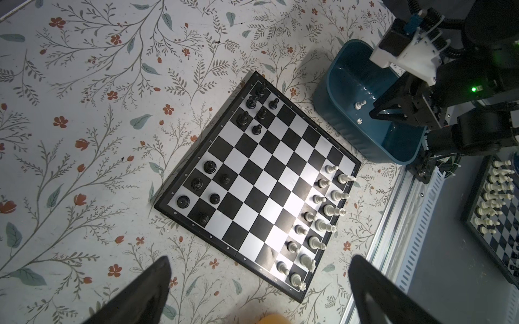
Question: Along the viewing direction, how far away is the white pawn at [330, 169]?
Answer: 35.3 centimeters

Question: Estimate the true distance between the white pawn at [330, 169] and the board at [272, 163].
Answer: 11.7 centimeters

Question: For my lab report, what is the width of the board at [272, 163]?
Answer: 28.2 centimeters

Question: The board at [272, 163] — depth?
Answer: 32.9 centimeters

